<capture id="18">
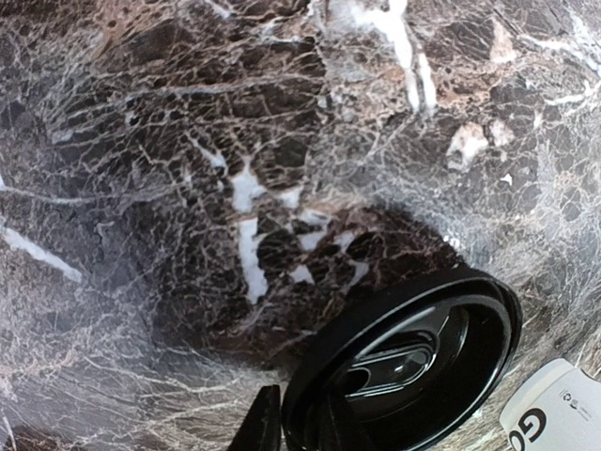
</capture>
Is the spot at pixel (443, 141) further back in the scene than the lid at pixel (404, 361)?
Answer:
no
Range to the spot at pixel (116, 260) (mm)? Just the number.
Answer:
82
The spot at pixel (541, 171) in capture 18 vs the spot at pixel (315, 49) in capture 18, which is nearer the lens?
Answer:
spot at pixel (315, 49) in capture 18
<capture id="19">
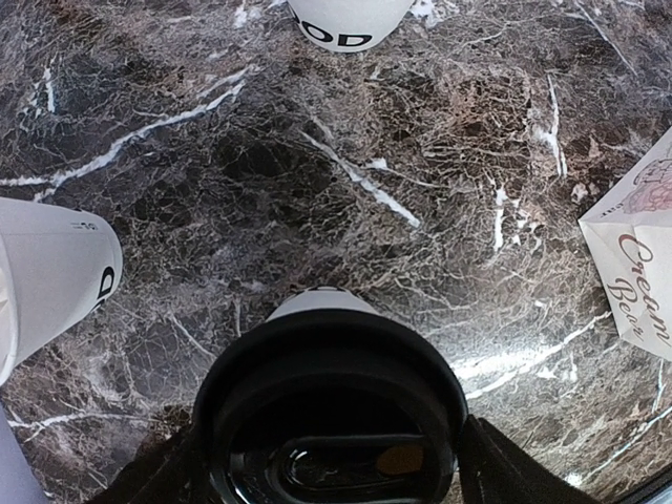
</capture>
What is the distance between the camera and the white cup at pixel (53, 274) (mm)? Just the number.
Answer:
125
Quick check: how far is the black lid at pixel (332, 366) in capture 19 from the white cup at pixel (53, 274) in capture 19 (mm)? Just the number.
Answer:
128
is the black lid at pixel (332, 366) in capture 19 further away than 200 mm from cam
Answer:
no
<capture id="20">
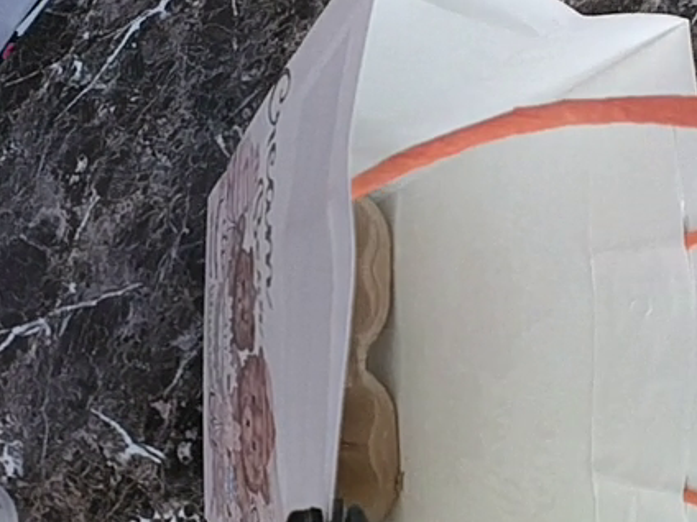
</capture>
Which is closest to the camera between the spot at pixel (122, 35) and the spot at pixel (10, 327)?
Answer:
spot at pixel (10, 327)
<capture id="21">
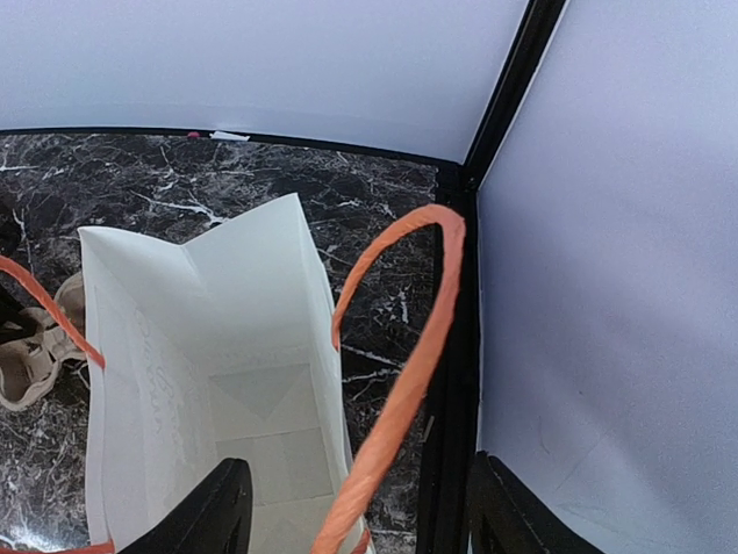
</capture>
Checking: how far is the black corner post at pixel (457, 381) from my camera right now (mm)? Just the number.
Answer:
425
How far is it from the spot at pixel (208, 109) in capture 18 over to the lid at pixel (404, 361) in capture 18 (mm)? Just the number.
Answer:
104
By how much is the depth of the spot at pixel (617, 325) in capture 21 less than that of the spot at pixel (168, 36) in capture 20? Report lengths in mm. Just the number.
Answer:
238
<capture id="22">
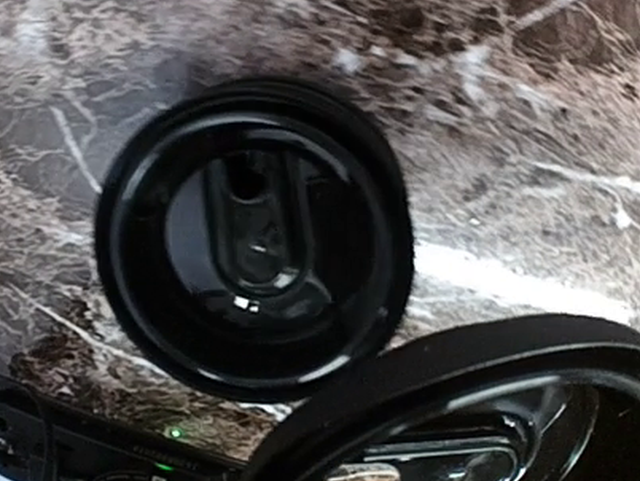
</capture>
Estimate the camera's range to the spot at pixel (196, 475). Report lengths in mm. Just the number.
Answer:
252
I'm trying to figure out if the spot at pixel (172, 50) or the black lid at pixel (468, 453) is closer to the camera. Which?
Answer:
black lid at pixel (468, 453)
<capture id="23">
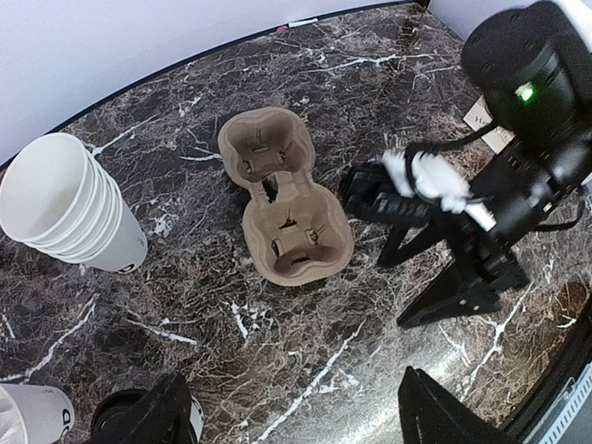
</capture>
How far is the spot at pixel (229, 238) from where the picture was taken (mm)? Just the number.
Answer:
358
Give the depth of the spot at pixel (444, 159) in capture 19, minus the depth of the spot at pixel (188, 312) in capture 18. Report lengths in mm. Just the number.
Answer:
109
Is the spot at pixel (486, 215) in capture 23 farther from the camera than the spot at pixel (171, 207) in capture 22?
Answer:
yes
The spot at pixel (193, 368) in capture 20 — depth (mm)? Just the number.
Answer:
400
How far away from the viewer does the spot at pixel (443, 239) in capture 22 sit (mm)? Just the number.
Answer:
202
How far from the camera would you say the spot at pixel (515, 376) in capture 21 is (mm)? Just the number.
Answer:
373
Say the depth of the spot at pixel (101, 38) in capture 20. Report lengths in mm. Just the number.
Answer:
478
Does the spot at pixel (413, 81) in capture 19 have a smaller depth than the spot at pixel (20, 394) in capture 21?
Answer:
yes
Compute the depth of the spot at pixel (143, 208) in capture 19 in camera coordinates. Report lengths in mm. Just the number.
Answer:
199
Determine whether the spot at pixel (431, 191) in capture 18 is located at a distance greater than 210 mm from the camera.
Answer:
no
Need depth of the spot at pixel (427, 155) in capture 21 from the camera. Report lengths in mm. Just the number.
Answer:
581
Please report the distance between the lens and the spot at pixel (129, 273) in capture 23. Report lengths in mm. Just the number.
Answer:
334
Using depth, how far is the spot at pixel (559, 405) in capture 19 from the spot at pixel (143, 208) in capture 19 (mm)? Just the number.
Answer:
327
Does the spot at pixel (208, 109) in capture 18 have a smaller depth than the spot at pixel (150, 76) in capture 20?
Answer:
yes
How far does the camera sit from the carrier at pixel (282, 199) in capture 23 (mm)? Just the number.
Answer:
341
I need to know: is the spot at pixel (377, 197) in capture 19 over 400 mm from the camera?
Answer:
no
